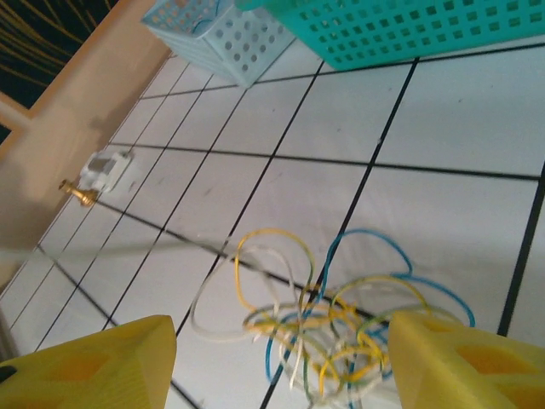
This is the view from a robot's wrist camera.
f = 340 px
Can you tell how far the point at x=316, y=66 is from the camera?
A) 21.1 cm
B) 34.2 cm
B)
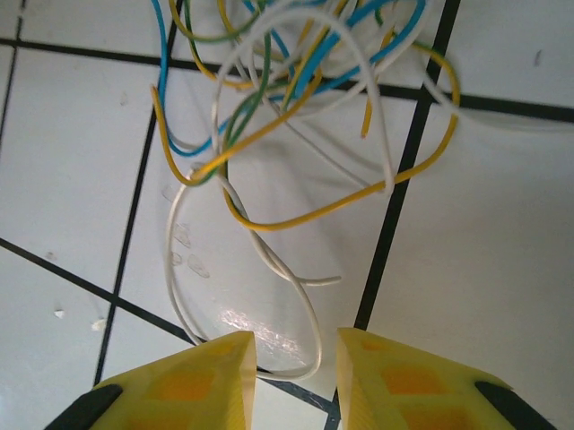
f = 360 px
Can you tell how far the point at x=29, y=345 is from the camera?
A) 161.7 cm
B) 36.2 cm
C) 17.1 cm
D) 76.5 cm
C)
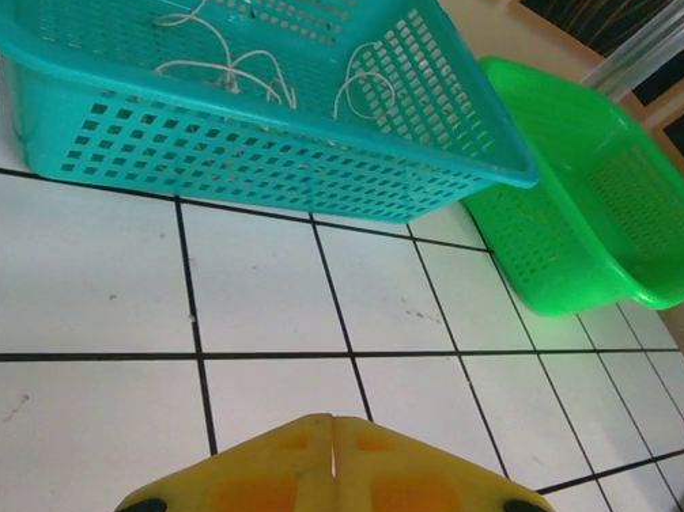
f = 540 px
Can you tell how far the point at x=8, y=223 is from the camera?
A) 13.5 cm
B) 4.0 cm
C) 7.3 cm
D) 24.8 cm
D)
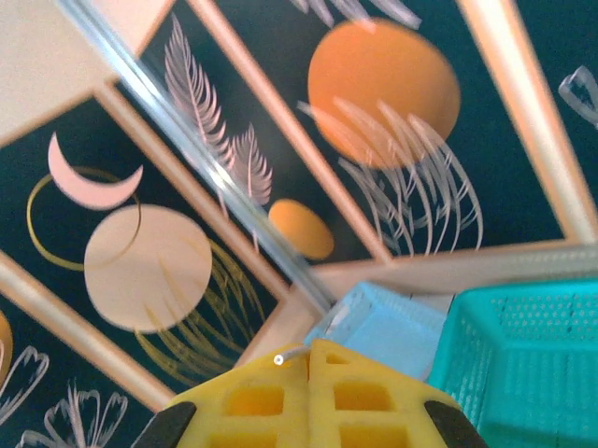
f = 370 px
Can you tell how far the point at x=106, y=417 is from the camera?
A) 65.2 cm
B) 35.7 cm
A)
